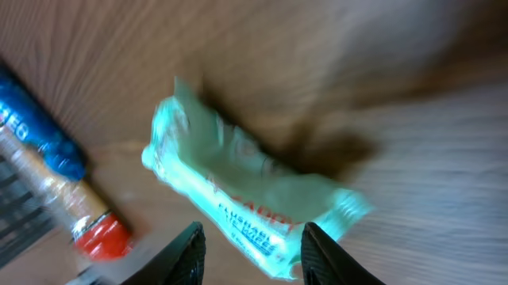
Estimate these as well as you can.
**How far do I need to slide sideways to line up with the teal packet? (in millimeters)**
4 mm to the right

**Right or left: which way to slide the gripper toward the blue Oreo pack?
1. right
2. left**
2

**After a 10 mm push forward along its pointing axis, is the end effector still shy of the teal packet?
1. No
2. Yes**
2

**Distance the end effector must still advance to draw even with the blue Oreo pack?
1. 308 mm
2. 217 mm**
2

